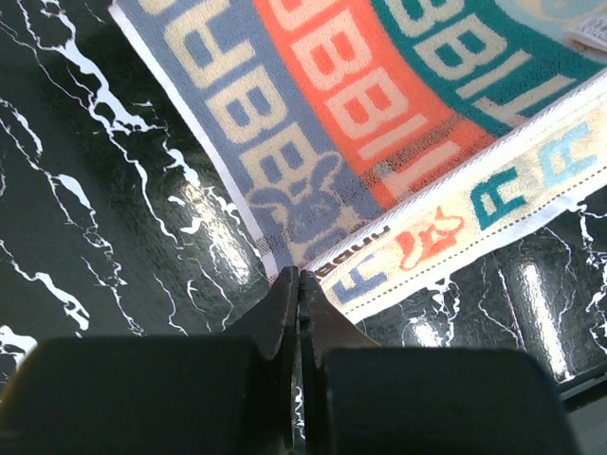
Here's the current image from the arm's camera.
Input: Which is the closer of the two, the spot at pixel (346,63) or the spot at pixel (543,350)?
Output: The spot at pixel (346,63)
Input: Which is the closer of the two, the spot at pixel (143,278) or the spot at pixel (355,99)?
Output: The spot at pixel (355,99)
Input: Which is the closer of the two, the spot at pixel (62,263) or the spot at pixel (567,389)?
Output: The spot at pixel (62,263)
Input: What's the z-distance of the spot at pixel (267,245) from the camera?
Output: Approx. 10.3 inches
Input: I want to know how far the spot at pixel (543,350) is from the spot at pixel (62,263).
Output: Approx. 15.9 inches
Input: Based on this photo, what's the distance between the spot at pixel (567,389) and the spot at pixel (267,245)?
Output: Approx. 13.0 inches
